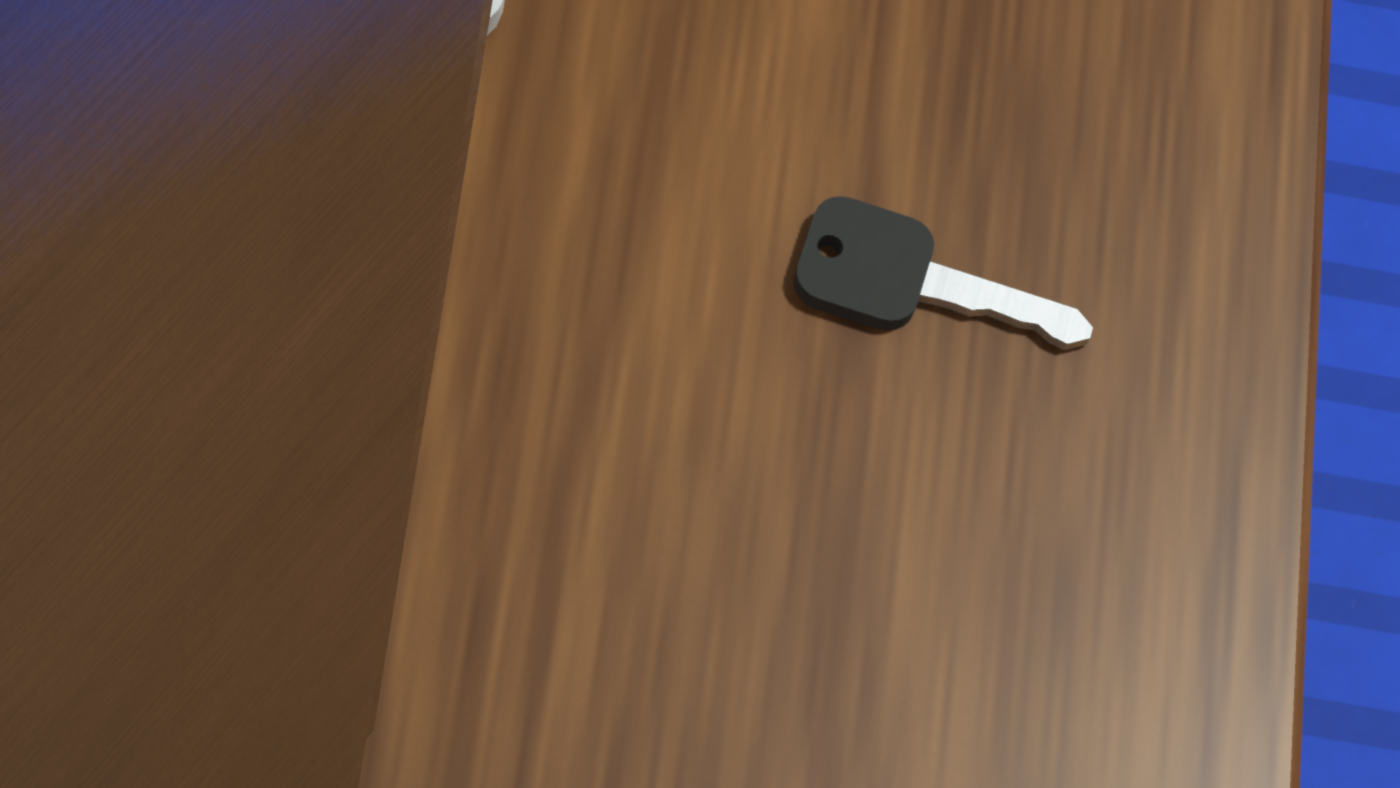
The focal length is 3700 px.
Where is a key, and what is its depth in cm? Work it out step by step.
Position in the image: (906, 277)
Endpoints: (804, 244), (1089, 336)
Span in the image = √((1089 - 804)² + (336 - 244)²) = 299 px
Actual span ≈ 4.5 cm
Depth = focal length × actual span / span in the image = 3700 × 4.5 / 299 = 55.7 cm
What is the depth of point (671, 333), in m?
0.55
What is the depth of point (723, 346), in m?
0.55
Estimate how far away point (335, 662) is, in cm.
45.4
